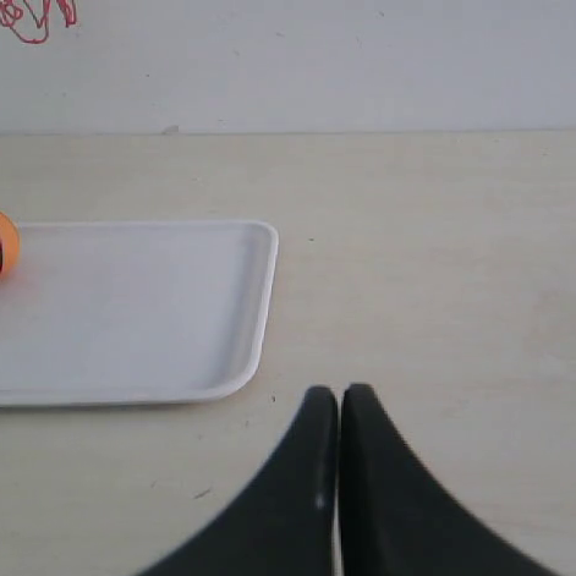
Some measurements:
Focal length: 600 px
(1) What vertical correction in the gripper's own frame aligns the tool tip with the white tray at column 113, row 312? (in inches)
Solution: 4.1 inches down
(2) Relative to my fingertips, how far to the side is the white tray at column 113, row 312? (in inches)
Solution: 6.2 inches left
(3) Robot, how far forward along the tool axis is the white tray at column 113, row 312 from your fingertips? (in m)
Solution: 0.285 metres
